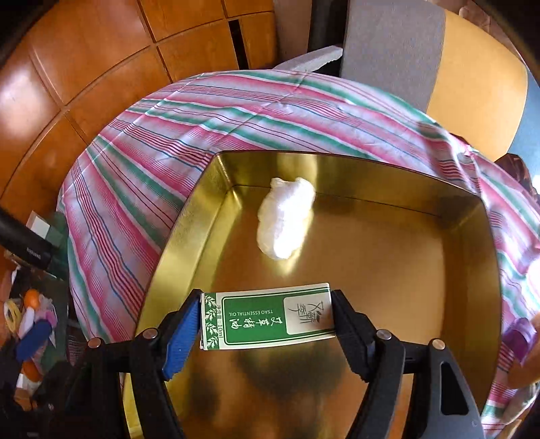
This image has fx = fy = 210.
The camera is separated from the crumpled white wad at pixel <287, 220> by 15.8 cm.
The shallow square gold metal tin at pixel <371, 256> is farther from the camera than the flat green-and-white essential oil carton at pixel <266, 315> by 6.7 cm.
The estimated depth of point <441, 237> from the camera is 15.9 cm.
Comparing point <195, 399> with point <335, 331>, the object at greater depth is point <195, 399>.
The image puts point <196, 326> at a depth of 9.6 cm.
